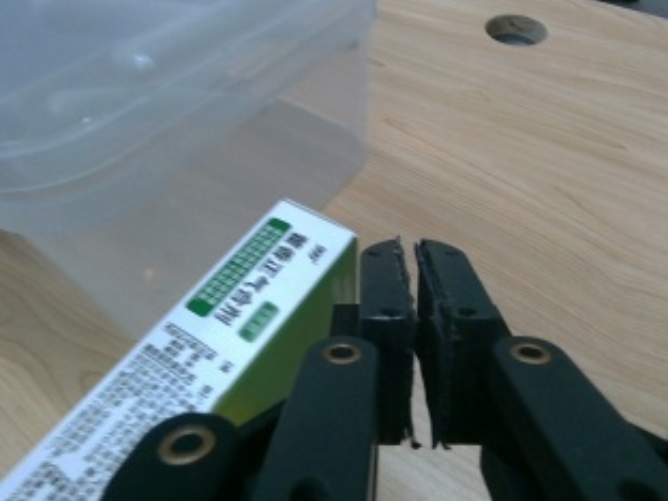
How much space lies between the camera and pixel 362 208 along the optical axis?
261 millimetres

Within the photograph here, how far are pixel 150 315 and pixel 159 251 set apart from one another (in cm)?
3.8

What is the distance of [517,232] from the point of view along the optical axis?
24.4 cm

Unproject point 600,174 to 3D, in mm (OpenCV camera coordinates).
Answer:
(159, -45, 265)

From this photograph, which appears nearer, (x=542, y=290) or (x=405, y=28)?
(x=542, y=290)

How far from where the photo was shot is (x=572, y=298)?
217 mm

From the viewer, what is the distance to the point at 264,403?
12.0 cm

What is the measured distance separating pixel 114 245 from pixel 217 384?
0.090m

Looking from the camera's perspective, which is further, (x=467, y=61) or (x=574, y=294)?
(x=467, y=61)

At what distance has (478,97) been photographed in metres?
0.316

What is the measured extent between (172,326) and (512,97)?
0.930 ft

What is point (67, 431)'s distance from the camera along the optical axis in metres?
0.106

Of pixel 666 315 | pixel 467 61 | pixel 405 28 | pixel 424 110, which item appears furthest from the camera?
pixel 405 28

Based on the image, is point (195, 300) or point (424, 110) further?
point (424, 110)

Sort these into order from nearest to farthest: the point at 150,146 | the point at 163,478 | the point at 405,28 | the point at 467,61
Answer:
the point at 163,478 → the point at 150,146 → the point at 467,61 → the point at 405,28

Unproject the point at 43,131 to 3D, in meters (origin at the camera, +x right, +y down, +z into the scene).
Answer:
(-0.078, -0.032, 0.130)

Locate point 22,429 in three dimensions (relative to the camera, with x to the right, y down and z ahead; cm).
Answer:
(-12.9, 7.4, 20.3)

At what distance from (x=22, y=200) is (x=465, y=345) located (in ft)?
0.414

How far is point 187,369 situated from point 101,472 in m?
0.026

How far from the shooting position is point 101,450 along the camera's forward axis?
0.102 metres

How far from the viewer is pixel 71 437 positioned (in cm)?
10.5

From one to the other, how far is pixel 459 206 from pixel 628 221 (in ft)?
0.303

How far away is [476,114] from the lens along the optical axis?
304 mm
